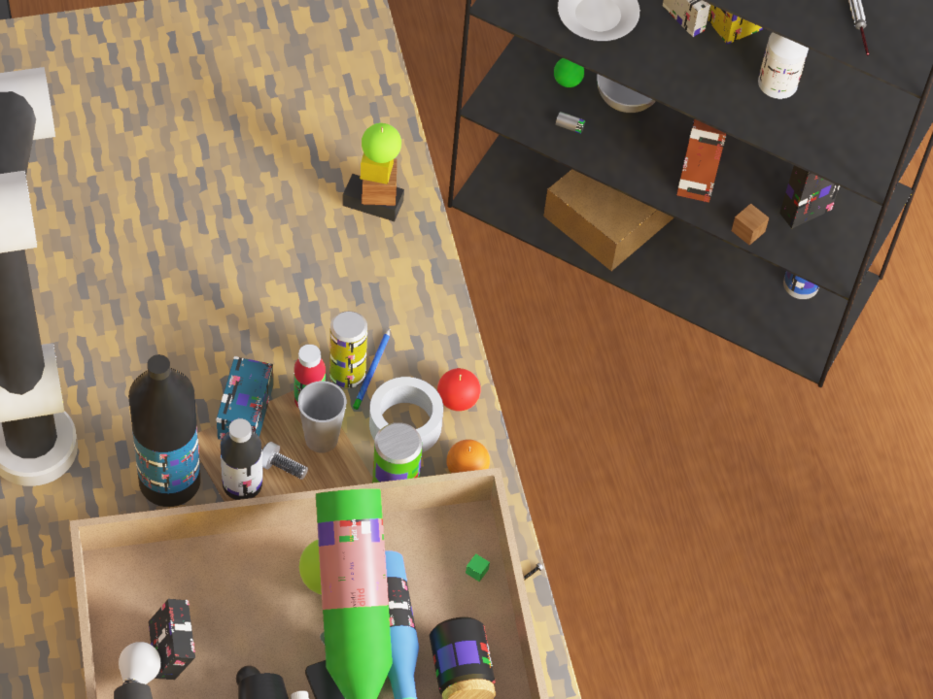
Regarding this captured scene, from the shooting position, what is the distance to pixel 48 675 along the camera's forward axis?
3154mm

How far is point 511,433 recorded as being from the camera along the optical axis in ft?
14.15

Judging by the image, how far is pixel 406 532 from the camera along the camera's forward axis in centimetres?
329.9

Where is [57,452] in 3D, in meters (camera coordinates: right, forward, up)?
(-0.576, 3.298, -0.146)

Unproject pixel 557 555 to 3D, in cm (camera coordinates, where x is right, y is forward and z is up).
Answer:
(16.3, 418.2, -36.9)

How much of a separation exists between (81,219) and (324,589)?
793mm

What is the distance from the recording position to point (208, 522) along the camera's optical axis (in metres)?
3.25

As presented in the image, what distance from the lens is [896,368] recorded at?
444.0 cm

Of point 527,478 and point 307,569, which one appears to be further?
point 527,478

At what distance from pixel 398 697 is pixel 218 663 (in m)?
0.26

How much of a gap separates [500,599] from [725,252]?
58.30 inches

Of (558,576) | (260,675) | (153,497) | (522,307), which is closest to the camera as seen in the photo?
(260,675)

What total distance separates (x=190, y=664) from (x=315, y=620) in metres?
0.18

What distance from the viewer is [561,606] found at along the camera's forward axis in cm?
412.9

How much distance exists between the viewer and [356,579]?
3082 millimetres

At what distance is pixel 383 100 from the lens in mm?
3714
